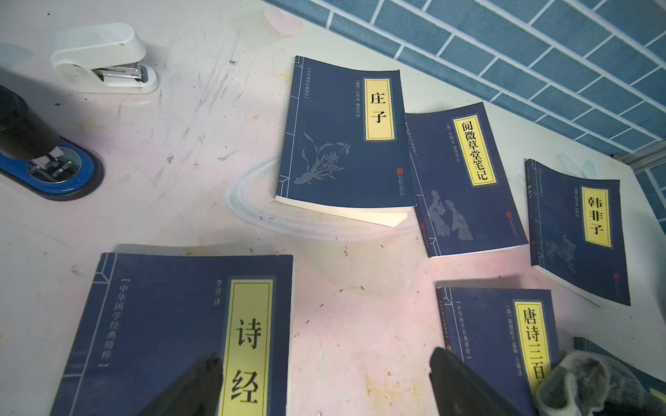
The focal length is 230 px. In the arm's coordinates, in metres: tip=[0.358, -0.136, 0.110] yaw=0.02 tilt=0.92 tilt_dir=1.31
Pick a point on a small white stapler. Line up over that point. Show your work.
Small white stapler: pixel (98, 54)
Spot straight below the gripper: (295, 346)
Offset right in the picture ~ -0.156 m
Offset up in the picture ~ 0.190 m
Picture right, in the arm's axes = (cos(yaw), sin(yaw)) = (cos(0.02), sin(0.02)) = (1.000, 0.020)
Picture up, in the arm's axes = (-sin(yaw), cos(yaw)) = (-0.020, 1.000)
Move = offset right * picture right + offset up * picture up = -0.156 * (1.000, 0.020) + 0.190 * (-0.020, 1.000) = (-0.160, 0.187) m
Target = tip + move = (0.358, -0.136) + (-0.160, 0.187) = (0.198, 0.051) m
Distance to move = sqrt((-0.160)**2 + 0.187**2) = 0.246 m
Lined up before moving (within 0.02 m)? 0.246 >= 0.02, so no
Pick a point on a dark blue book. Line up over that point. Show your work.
Dark blue book: pixel (169, 309)
Spot straight below the gripper: (295, 346)
Offset right in the picture ~ -0.077 m
Offset up in the picture ~ 0.022 m
Picture right, in the arm's axes = (cos(yaw), sin(yaw)) = (cos(0.02), sin(0.02)) = (1.000, 0.020)
Picture up, in the arm's axes = (-sin(yaw), cos(yaw)) = (-0.020, 1.000)
Move = offset right * picture right + offset up * picture up = -0.077 * (1.000, 0.020) + 0.022 * (-0.020, 1.000) = (-0.077, 0.020) m
Target = tip + move = (0.358, -0.136) + (-0.077, 0.020) = (0.281, -0.116) m
Distance to move = sqrt((-0.077)**2 + 0.020**2) = 0.080 m
Lined up before moving (within 0.02 m)? 0.080 >= 0.02, so no
